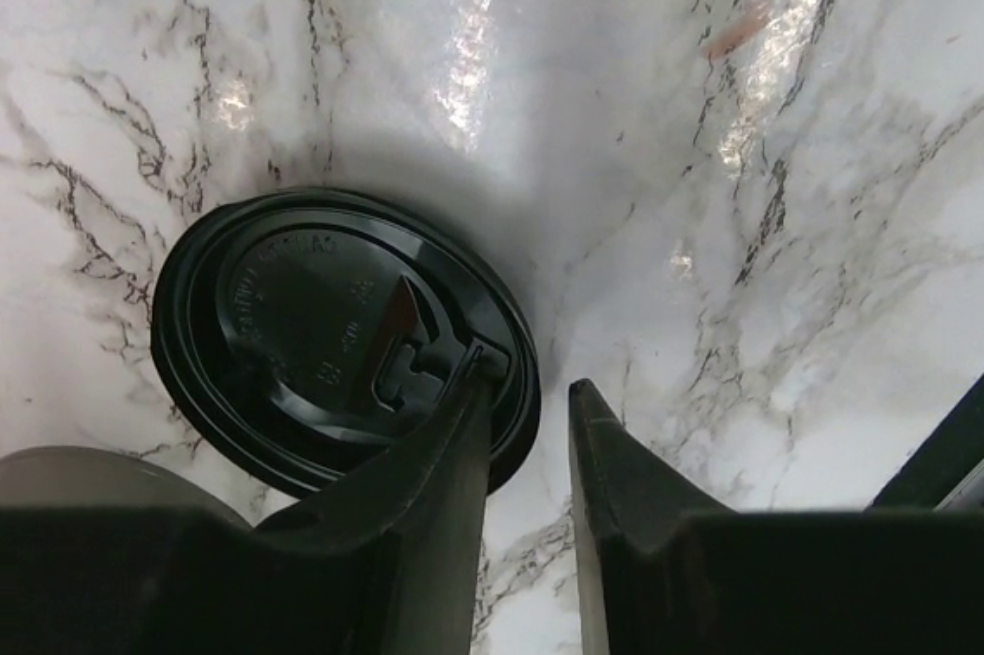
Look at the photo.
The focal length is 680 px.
Prompt: Which way should the end effector shift to line up with the round black plastic lid, left or right?
Response: Left

Prompt: The round black plastic lid — how far ahead of the fingertips along the approach axis in centimetres? Roughly is fine. Write numbers in words.
Response: Two centimetres

